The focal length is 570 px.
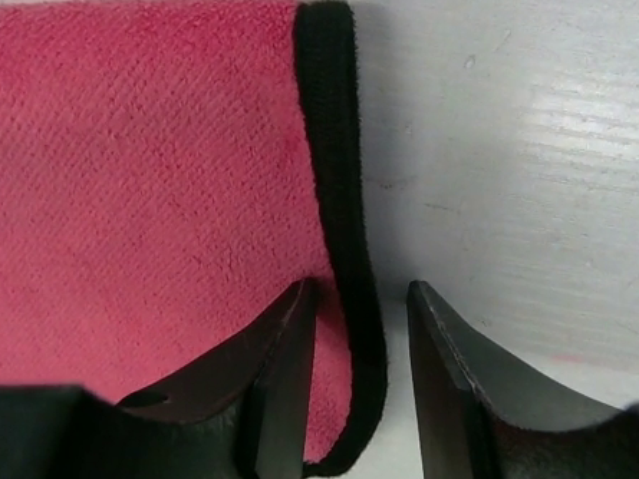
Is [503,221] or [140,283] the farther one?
[140,283]

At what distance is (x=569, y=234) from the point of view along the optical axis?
0.433 ft

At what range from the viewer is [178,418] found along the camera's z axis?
0.219 ft

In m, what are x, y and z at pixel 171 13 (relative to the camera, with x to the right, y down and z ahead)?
(-0.031, -0.048, 0.120)

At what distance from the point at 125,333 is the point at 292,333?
8.2cm

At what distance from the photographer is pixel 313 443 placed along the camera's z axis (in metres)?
0.17

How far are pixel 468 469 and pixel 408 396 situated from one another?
104 millimetres

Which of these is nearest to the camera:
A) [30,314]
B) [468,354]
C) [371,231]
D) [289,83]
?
[468,354]

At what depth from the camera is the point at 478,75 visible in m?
0.12

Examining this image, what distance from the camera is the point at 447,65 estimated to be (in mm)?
119

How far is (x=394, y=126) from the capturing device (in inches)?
5.05

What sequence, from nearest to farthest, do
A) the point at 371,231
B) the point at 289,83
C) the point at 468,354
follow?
the point at 468,354
the point at 289,83
the point at 371,231

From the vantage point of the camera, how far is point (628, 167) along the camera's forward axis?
121 mm

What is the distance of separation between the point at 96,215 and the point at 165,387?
0.270 feet

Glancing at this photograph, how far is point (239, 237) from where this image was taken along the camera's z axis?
148 mm

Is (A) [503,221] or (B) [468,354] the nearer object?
(B) [468,354]

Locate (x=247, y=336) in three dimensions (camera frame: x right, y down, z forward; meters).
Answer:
(-0.013, 0.018, 0.106)

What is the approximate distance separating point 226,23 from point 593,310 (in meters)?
0.11

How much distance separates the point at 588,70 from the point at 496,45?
0.066 feet

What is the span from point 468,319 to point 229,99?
0.274 ft

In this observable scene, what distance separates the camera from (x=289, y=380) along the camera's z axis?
4.01 inches

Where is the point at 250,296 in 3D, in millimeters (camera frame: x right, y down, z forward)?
(-19, 16, 158)

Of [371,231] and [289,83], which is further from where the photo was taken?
[371,231]
